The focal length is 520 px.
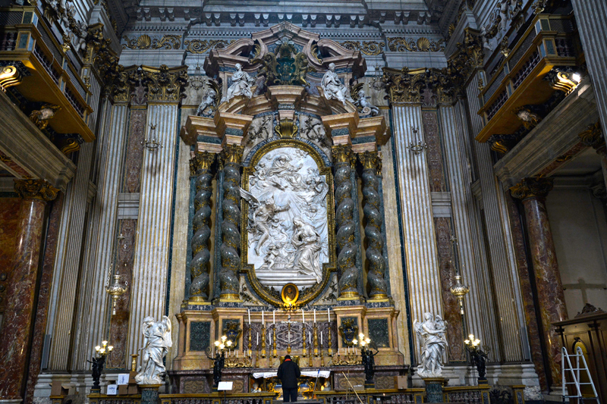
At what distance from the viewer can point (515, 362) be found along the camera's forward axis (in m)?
10.7

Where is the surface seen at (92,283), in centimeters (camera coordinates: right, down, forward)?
(-511, 198, 1255)

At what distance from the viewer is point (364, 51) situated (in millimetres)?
15672

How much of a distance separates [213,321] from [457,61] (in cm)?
919

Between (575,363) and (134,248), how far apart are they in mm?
9928

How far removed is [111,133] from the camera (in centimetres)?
1393

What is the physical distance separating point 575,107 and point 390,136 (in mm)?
6012

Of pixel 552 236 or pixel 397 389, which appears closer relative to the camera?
pixel 397 389

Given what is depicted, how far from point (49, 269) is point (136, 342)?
266 centimetres

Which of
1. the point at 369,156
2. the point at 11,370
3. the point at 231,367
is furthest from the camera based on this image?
the point at 369,156

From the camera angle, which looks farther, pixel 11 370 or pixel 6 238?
pixel 6 238

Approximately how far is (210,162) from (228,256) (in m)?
2.68

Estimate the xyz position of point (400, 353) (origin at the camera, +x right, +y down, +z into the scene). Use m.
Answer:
(2.25, 3.51, 11.99)

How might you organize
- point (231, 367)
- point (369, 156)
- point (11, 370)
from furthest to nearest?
point (369, 156)
point (231, 367)
point (11, 370)

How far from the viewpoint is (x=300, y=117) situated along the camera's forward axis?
47.8 feet

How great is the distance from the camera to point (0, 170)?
11.1 metres

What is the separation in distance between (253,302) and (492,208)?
242 inches

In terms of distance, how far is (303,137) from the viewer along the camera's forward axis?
1434 cm

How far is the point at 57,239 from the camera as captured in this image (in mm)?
11273

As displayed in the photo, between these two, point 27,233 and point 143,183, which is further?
point 143,183

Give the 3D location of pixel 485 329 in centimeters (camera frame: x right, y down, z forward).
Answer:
(434, 305, 1240)

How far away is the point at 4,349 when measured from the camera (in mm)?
9773

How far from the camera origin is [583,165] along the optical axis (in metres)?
11.9
